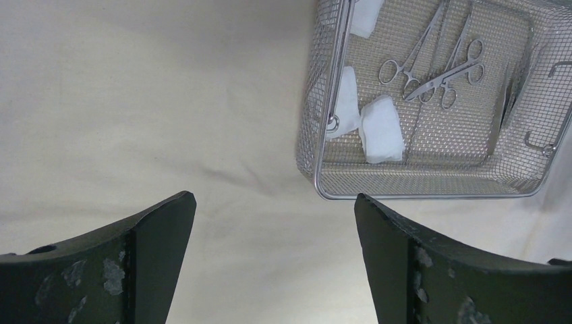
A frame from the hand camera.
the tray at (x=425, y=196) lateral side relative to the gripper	Right
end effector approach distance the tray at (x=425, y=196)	100 millimetres
